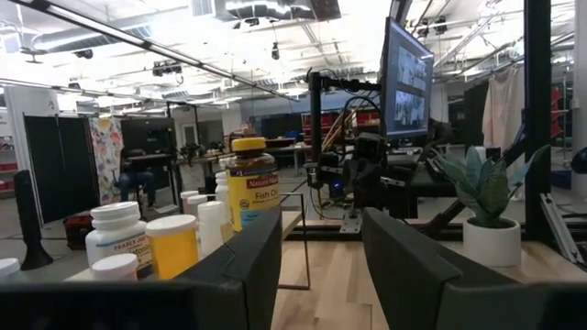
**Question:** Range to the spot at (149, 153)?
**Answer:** The camera is 4156 millimeters from the spot at (149, 153).

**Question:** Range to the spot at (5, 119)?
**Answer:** The camera is 3871 millimeters from the spot at (5, 119).

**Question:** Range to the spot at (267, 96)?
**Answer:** The camera is 5135 millimeters from the spot at (267, 96).

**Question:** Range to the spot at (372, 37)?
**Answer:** The camera is 4525 millimeters from the spot at (372, 37).

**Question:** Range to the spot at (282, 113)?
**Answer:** The camera is 5072 millimeters from the spot at (282, 113).

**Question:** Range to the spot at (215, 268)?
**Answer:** The camera is 63 millimeters from the spot at (215, 268).

